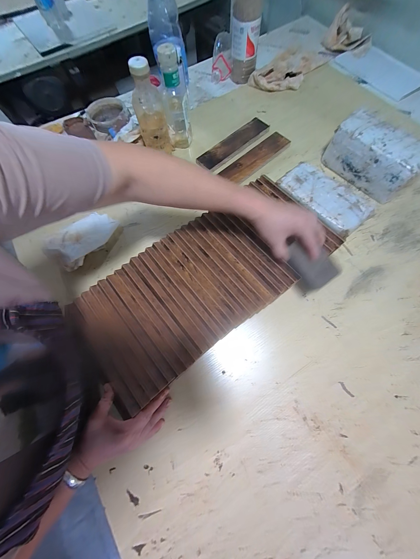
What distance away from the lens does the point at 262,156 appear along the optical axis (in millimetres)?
565

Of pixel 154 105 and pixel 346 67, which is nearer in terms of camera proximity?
pixel 154 105

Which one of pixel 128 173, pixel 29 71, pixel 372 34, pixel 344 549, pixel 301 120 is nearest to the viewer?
pixel 128 173

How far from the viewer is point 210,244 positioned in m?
0.430

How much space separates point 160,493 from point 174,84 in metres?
0.845

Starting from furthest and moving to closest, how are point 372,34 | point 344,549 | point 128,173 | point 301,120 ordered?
point 372,34 > point 301,120 > point 344,549 > point 128,173

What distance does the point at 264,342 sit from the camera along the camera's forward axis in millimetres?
413

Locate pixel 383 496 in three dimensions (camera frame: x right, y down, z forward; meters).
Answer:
(0.291, 0.365, 0.330)

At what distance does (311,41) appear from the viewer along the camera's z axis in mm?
783

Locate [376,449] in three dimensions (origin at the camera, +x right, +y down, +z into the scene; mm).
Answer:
(297, 304, 350)

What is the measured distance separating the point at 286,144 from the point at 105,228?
1.837 feet

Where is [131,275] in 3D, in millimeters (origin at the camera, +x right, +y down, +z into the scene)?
(-165, -8, 416)

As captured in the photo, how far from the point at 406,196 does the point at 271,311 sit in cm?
48.8

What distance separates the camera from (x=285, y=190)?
18.42 inches

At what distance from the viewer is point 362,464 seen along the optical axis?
1.129 ft

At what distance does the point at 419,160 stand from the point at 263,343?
0.523m

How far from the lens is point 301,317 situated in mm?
430

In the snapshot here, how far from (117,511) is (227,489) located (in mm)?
187

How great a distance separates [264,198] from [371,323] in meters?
0.352

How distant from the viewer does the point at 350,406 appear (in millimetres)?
372

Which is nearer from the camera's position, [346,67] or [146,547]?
[146,547]

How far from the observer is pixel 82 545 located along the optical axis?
1.011m

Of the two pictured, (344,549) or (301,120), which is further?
(301,120)
